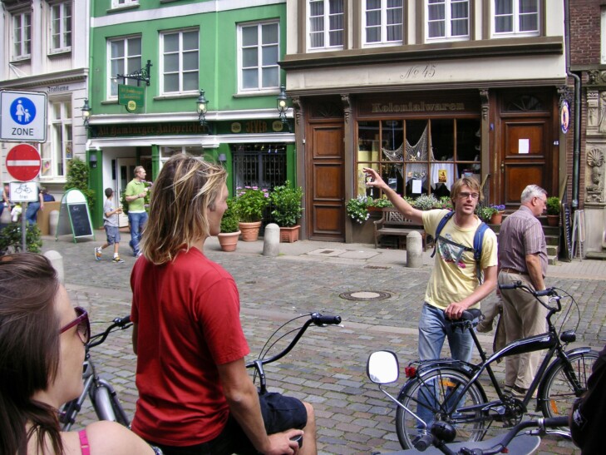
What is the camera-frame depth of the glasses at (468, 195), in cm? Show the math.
Edge pixels: (458, 194), (479, 197)
Physical size across the view ≈ 14.5 cm
Size in pixels = √((479 - 458)² + (197 - 194)²) = 21 px
Focal length ≈ 650 px
Depth = focal length · physical size / size in pixels = 650 · 14.5 / 21 = 448.8 cm
